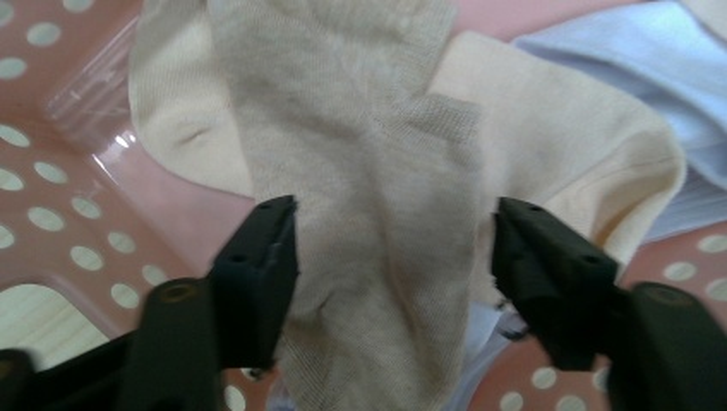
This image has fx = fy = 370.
A string stretched from the grey-beige sock near (369, 154) to the light blue cloth near (652, 77) would measure 0.086 m.
The camera is separated from pixel (390, 302) by 0.127 m.
Between the cream sock near (590, 161) and pixel (640, 220), the distance is 0.026 m.
The front-to-back separation from pixel (556, 346) back to the light blue cloth near (652, 77) is 0.034 m.
The camera sees the grey-beige sock near (369, 154) at a depth of 0.116 m.
From where the picture was taken, the cream sock near (590, 161) is about 0.113 m away.
The camera sees pixel (42, 189) at a depth of 0.110 m.
A string stretched from pixel (220, 96) to pixel (319, 67) would measure 0.043 m.
